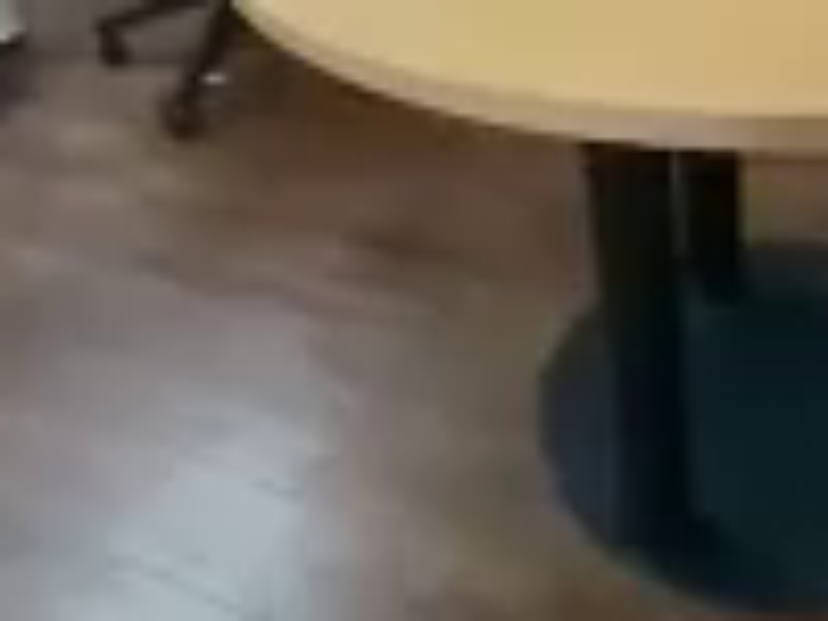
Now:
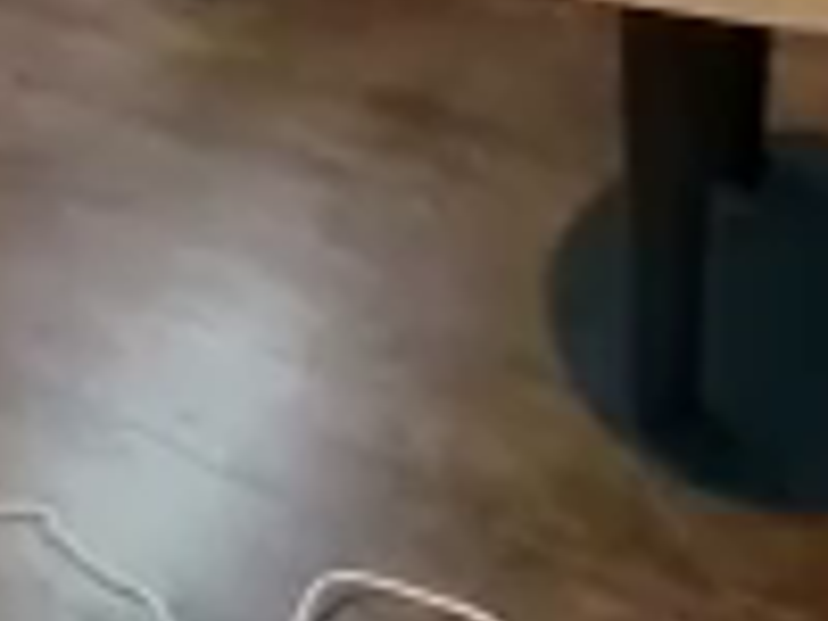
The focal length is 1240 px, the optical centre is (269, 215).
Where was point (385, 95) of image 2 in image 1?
[368, 230]
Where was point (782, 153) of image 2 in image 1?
[757, 265]
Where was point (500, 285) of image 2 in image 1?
[490, 410]
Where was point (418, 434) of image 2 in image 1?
[416, 560]
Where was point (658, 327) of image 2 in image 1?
[643, 440]
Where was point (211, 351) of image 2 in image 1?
[209, 488]
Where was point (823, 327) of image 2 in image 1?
[810, 430]
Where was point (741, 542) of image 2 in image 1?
out of view
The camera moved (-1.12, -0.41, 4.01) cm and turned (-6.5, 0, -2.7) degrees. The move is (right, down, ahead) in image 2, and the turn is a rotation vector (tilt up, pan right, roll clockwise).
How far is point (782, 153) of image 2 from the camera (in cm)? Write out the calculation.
Same point in image 1: (757, 265)
Lens distortion: too large to triangulate
Depth ≈ 151.7 cm
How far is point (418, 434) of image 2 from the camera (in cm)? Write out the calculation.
Same point in image 1: (416, 560)
Lens distortion: too large to triangulate
Depth ≈ 132.0 cm
